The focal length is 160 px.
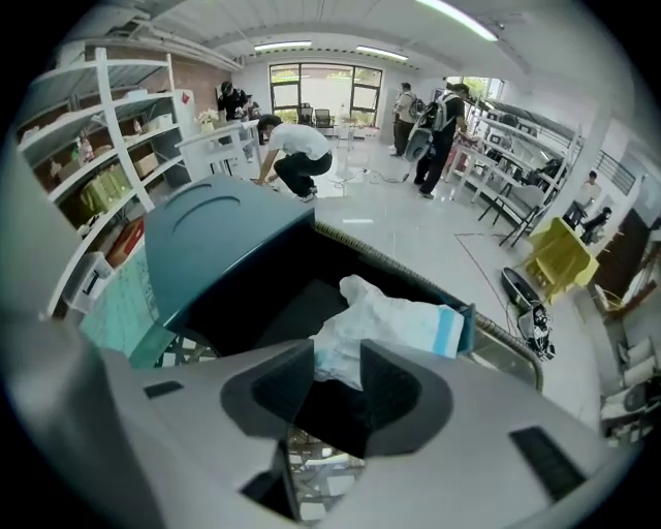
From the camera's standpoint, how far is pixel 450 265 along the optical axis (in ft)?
3.51

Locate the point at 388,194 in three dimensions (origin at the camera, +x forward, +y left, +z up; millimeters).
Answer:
(1730, -622, 801)

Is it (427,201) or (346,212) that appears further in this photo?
(427,201)

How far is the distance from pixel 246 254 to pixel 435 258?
130.0 cm

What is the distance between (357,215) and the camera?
140.0 cm

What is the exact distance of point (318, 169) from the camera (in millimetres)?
1225

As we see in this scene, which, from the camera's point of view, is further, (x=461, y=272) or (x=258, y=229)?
(x=461, y=272)

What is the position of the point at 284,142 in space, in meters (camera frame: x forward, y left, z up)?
(1.041, 0.421, 0.965)

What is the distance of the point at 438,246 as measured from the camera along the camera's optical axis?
1196mm

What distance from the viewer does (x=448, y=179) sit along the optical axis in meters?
2.37

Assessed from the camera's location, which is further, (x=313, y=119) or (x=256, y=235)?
(x=313, y=119)

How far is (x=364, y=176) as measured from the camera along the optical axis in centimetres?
208.1

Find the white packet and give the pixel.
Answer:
(392,321)

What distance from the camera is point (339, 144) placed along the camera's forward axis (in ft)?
11.89

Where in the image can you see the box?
[272, 299]

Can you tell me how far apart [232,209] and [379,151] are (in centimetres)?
435.5

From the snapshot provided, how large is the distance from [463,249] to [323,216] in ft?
4.32

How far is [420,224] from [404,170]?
67.08 inches

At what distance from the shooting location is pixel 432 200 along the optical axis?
1.75 meters
